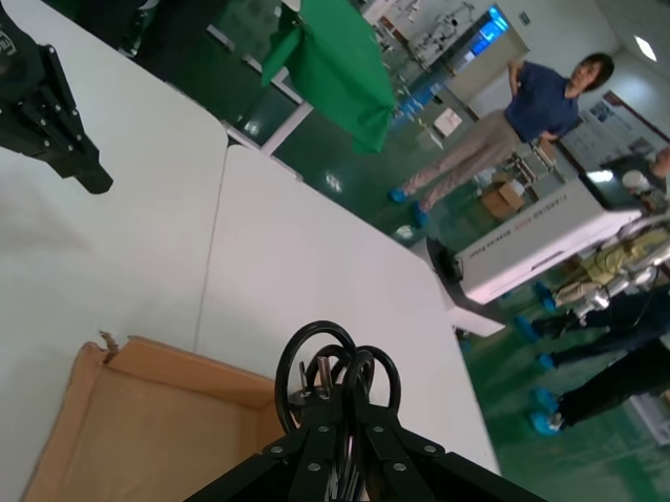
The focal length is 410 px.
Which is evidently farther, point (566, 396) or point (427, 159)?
point (427, 159)

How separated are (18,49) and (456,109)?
5.043 meters

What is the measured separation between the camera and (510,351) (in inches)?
100.56

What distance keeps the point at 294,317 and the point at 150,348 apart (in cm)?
24.1

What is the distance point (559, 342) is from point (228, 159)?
3.178 meters

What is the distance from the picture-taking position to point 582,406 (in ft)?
7.202

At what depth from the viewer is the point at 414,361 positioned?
2.285ft

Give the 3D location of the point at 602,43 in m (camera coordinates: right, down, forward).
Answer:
(2.860, -2.221, 4.350)

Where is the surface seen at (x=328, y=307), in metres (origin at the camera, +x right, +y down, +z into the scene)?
(-0.010, 0.085, 0.626)

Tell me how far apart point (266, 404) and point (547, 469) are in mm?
2140

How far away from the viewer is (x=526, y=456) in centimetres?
195.3

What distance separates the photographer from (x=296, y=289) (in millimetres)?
599

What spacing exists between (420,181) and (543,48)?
123.90 inches

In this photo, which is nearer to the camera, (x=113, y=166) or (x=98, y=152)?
(x=98, y=152)

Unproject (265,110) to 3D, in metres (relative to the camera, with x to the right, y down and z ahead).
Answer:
(-0.365, -0.733, 2.151)

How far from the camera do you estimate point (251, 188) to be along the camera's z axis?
656 millimetres

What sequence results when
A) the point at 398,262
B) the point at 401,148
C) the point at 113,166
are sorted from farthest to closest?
1. the point at 401,148
2. the point at 398,262
3. the point at 113,166

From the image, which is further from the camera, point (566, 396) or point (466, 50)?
point (466, 50)

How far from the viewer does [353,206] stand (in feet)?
7.238

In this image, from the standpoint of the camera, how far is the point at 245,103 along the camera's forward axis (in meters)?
2.050

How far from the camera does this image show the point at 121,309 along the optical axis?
0.402m

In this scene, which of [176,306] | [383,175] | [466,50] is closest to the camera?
[176,306]

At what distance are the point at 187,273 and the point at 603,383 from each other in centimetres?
242.1
